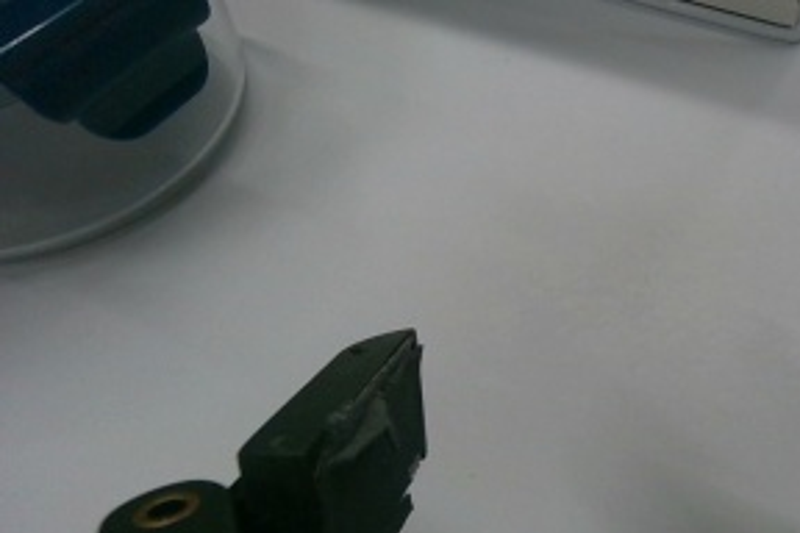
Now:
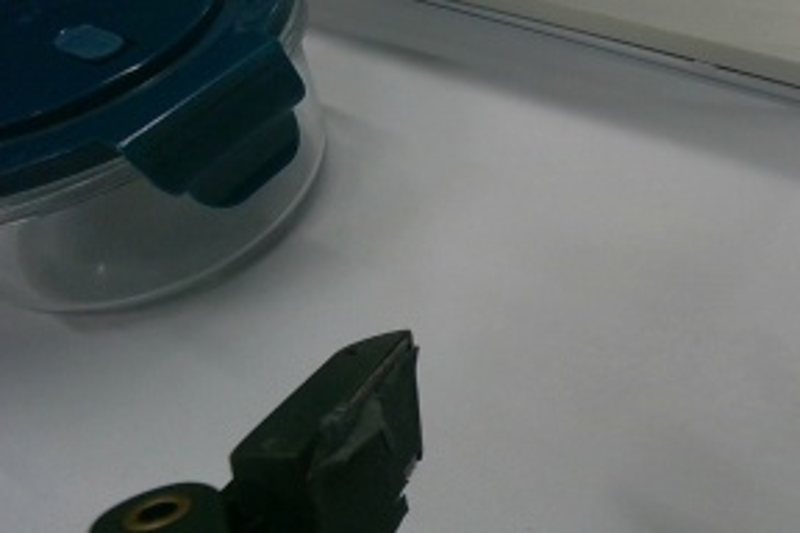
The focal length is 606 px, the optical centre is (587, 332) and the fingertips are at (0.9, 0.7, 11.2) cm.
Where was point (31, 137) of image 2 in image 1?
out of view
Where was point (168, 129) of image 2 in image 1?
[43, 43]
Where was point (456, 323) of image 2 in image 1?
[399, 275]
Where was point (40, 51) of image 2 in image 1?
out of view
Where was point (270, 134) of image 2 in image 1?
[171, 57]
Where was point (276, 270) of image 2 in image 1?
[196, 215]
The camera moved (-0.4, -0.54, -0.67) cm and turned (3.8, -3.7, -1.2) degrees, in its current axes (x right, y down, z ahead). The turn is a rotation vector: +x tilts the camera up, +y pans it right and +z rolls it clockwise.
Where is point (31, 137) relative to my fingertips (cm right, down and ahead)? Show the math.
Same point in image 1: out of view, so can't triangulate
Depth ~ 14.3 cm
Right of the camera = (x - centre x) * depth / focal length = (31 - 587) * 14.3 / 606 = -13.1 cm
Down from the camera = (y - centre y) * depth / focal length = (137 - 332) * 14.3 / 606 = -4.6 cm
Offset = (right, down, depth) - fingertips = (-13.1, -4.6, 14.3) - (0.9, 0.7, 11.2) = (-14.0, -5.3, 3.1) cm
Between the fingers? no
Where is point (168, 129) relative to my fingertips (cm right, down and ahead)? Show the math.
Same point in image 1: (43, 43)
Lens distortion: small
Without the rotation = (43, 43) rotated by (-3.8, 3.7, 1.2) degrees = (129, 94)
Parallax in x = 129 - 168 = -39 px
Pixels from centre = 129 - 587 = -458 px
Depth = (focal length * move right - pixels from centre * move ahead) / parallax = (606 * (-0.4) - (-458) * (-0.67)) / (-39) = (-242.4 - 306.86) / (-39) = -549.26 / (-39) = 14.1 cm
Right of the camera ~ -9.9 cm
Down from the camera ~ -4.8 cm
Offset = (right, down, depth) - fingertips = (-9.9, -4.8, 14.1) - (0.9, 0.7, 11.2) = (-10.8, -5.5, 2.9) cm
Between the fingers? no
